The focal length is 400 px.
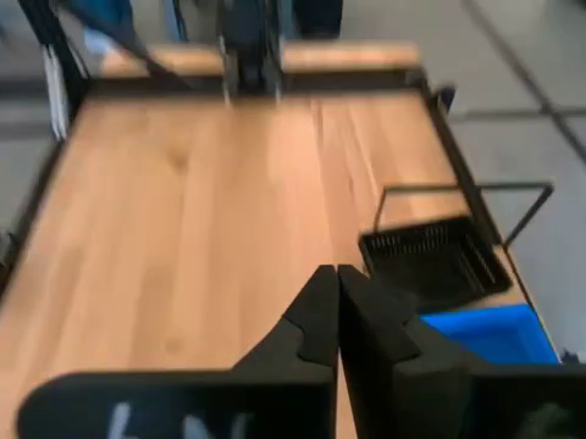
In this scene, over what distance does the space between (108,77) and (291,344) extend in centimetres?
93.7

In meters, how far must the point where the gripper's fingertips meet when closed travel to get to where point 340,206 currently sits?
0.56

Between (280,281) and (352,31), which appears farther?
(352,31)

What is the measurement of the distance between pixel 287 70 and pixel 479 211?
1.713 feet

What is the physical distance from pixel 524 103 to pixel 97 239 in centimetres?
235.4

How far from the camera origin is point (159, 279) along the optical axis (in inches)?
22.63

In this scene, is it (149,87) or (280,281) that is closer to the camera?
(280,281)

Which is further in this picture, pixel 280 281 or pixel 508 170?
pixel 508 170

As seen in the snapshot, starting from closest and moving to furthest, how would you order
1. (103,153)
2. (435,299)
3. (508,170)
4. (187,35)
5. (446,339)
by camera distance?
(446,339)
(435,299)
(103,153)
(508,170)
(187,35)

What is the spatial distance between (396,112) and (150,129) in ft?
1.64

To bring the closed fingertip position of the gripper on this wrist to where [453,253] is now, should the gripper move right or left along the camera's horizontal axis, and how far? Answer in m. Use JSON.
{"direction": "right", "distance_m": 0.212}

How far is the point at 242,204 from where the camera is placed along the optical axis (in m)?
0.66

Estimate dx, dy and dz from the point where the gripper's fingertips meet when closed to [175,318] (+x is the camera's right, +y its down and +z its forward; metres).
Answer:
(-0.172, 0.117, 0.430)

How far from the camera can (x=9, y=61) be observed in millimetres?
2342

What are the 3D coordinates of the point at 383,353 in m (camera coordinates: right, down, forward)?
(0.016, 0.023, 0.068)

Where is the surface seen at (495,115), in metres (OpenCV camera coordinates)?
(1.100, -0.568, 2.114)

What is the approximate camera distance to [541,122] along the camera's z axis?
2072 mm

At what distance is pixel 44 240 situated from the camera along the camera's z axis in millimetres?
618

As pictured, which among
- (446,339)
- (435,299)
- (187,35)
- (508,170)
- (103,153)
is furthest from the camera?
(187,35)

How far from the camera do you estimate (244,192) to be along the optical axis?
68.2 centimetres

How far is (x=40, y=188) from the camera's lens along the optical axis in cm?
68.0

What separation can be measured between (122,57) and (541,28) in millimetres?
3007

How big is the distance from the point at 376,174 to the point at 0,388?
623 mm

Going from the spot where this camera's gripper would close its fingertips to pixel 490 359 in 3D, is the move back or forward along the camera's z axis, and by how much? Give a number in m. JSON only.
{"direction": "forward", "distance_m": 0.342}

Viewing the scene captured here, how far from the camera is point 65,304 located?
55.2 cm

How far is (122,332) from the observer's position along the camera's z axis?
52.6cm

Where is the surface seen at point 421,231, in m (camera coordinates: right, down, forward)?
(0.170, 0.015, 0.519)
